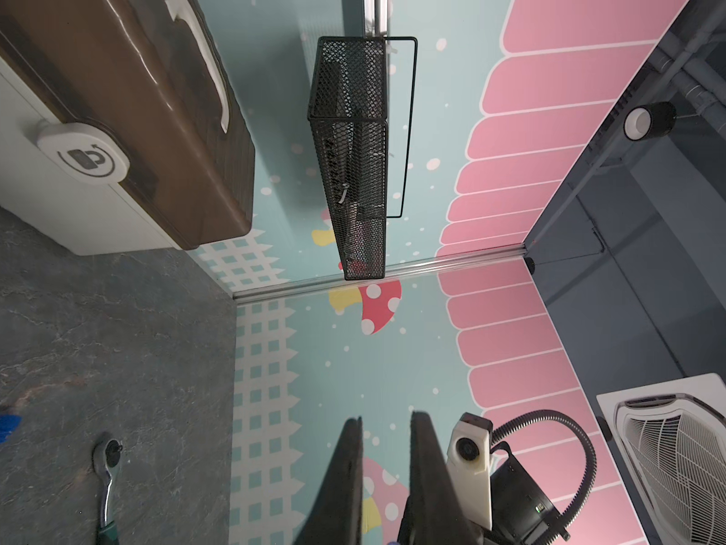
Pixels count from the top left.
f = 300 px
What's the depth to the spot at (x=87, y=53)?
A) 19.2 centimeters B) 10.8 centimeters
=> A
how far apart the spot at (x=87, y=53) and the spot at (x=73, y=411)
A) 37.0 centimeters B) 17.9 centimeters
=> A
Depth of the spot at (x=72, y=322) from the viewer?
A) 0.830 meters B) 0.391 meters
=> B
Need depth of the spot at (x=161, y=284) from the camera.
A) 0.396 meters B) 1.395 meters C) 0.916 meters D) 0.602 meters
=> D
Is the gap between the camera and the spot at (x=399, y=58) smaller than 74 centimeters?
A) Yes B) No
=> A
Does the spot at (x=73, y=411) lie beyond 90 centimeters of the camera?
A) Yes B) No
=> B
